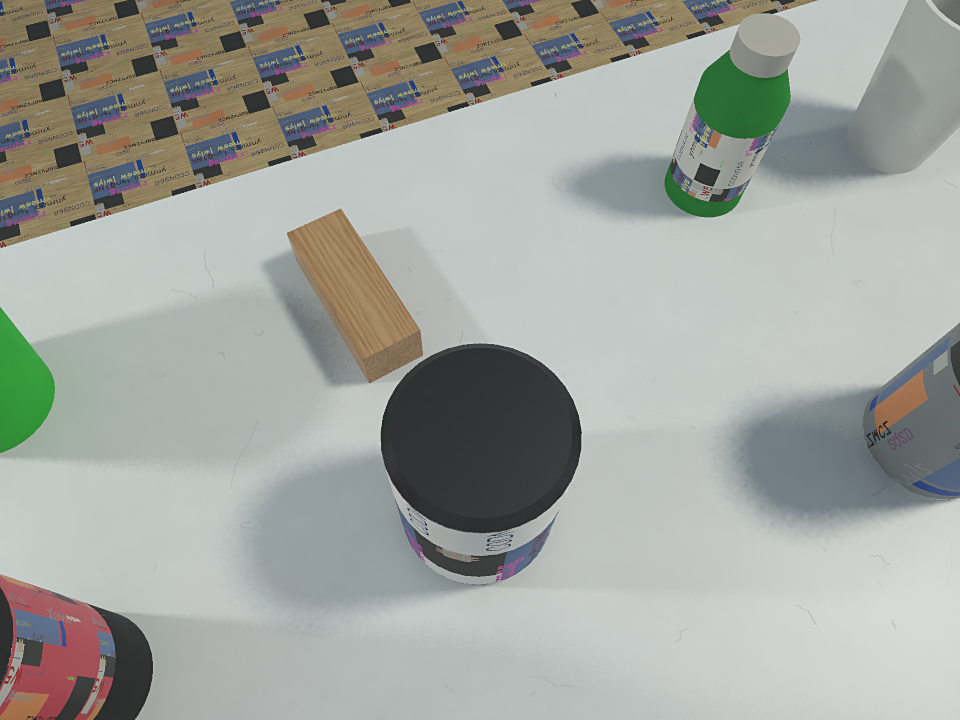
In the real scene, the can at (480, 459) and the block at (356, 295) are separated by 6.1 in, point to point.
Seen from the camera, the block at (356, 295) lies at a depth of 15.2 in.
A straight line from the spot at (713, 199) to the bottle at (733, 117) would be 2.5 in long.
The distance separating the spot at (928, 357) and the spot at (115, 691) is roughly 14.8 in.
Of the two, the bottle at (733, 117) and the can at (480, 459), the one nearest the camera is the can.
The distance separating the spot at (461, 325) and the spot at (346, 86) is roughly 57.3 in.
The estimated depth of the spot at (346, 86) from the camera is 67.0 in.
The camera sees the spot at (928, 357) at a depth of 13.2 in.
